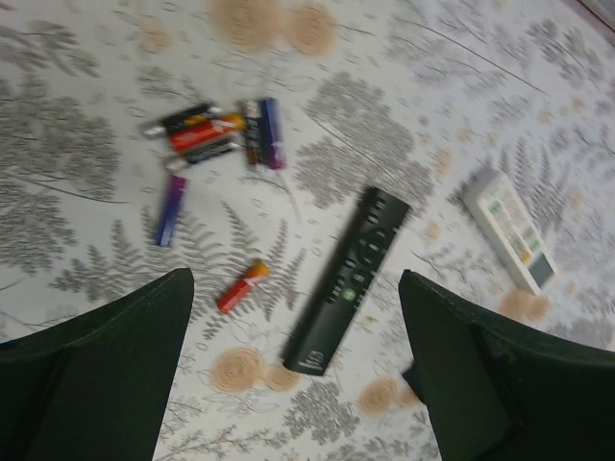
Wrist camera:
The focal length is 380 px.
1.8 cm of clearance, enough for the black remote control?

no

How long does the black remote control measure from end to end (cm)? Number only.

14.9

What's the minimum gripper opening that fits around the white remote (cm)? Number only.

3.7

Could you estimate how far the white remote is from the camera (cm)? Number only.

30.1

